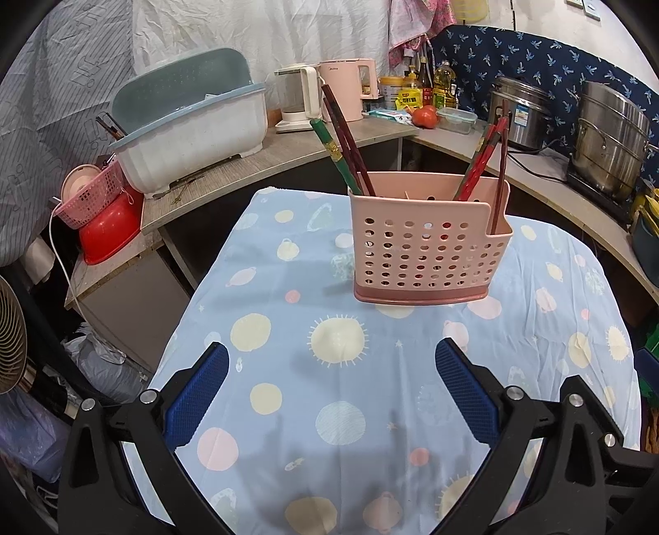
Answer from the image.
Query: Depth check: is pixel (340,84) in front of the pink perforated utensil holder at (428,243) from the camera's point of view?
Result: No.
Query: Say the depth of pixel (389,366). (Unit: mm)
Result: The camera sees pixel (389,366) at a depth of 252 mm.
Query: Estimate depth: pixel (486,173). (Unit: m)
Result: Along the camera's viewing axis, pixel (486,173) is 0.572 m out.
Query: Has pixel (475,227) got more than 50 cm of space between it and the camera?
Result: No.
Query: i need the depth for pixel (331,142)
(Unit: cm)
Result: Looking through the camera, pixel (331,142) is about 18.0 cm away.
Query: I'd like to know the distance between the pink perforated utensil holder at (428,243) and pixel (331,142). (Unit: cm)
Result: Straight-line distance, the pink perforated utensil holder at (428,243) to pixel (331,142): 13.7 cm.
